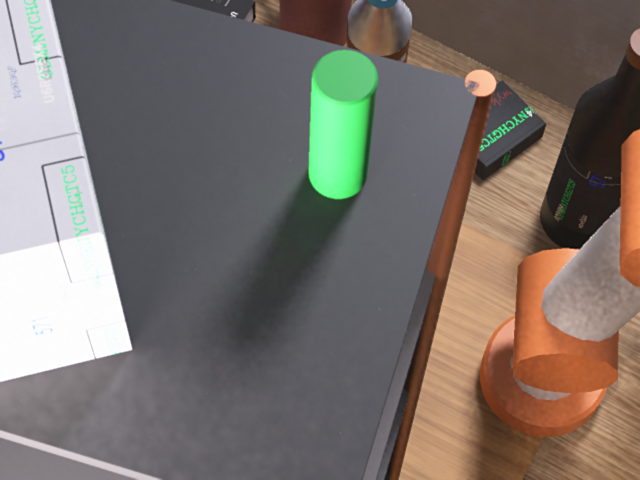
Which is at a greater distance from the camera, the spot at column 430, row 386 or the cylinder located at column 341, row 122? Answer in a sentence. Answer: My answer is the spot at column 430, row 386.
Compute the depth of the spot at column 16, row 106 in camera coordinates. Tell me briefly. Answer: Close to 47.7 centimeters.
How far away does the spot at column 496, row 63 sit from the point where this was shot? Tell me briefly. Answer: Depth: 164.5 centimeters.
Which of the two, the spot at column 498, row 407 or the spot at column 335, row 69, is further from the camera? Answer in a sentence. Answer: That's the spot at column 498, row 407.
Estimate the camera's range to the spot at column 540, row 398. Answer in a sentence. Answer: The camera is 127.1 centimeters from the spot at column 540, row 398.
